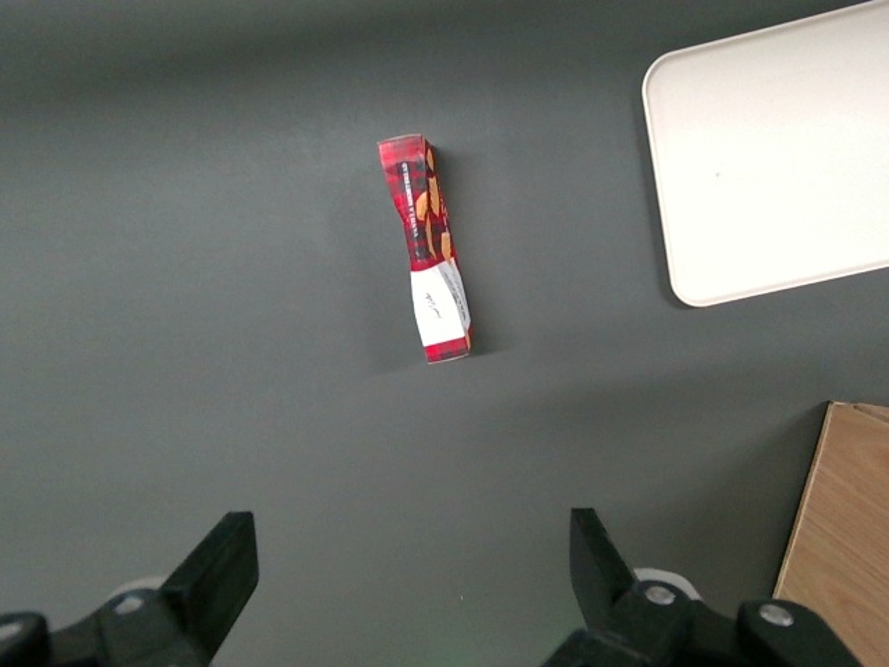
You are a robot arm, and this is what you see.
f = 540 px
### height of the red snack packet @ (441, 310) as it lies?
approximately 10.9 centimeters

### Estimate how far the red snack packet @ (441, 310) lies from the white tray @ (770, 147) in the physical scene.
approximately 39.0 centimeters

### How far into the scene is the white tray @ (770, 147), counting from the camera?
approximately 56.2 centimeters

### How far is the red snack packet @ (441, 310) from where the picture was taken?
approximately 50.8 centimeters

